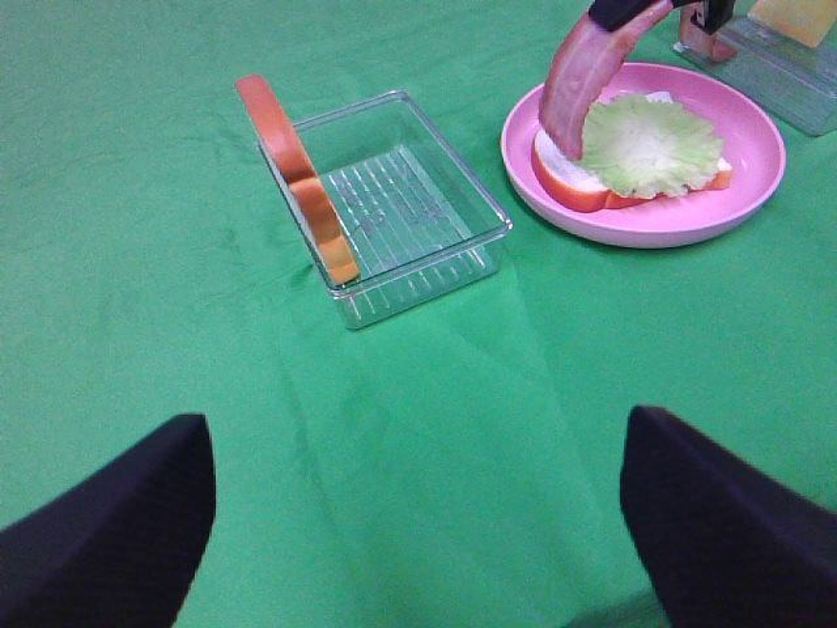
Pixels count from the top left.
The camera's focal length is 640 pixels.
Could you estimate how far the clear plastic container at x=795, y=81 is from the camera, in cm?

It's roughly 58.7 cm from the lens.

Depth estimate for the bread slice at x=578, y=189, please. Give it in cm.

48.5 cm.

